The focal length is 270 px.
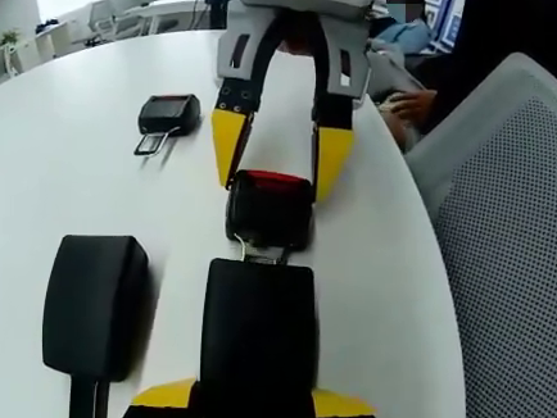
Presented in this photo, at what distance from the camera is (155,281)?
13.9 centimetres

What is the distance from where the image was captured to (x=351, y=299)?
0.15 m

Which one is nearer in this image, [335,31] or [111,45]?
[335,31]

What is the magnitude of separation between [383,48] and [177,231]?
1.50 metres

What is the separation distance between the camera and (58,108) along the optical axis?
0.858 ft

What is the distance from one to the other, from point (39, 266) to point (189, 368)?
13.0cm

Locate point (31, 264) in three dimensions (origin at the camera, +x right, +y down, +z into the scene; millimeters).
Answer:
(-172, 31, 128)

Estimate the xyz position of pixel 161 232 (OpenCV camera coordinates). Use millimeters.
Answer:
(-74, 14, 160)

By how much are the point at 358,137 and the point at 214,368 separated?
242mm

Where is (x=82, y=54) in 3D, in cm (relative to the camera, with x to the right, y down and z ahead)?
(-42.2, -38.7, 43.0)

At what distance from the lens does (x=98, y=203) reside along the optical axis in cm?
16.9

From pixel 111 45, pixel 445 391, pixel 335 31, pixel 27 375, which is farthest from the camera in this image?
pixel 111 45

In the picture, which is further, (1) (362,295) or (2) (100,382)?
(1) (362,295)

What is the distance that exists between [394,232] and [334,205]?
0.05m

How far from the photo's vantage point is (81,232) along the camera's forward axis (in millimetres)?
151

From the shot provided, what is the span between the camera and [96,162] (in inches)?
7.71

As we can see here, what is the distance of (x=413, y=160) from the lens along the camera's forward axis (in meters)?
0.26

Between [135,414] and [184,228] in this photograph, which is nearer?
[135,414]

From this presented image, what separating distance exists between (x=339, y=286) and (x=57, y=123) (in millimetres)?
347

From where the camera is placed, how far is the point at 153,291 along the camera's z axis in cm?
13.5

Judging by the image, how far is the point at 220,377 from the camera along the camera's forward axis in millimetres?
89

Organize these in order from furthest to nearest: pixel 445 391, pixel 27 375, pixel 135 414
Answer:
pixel 445 391 → pixel 27 375 → pixel 135 414
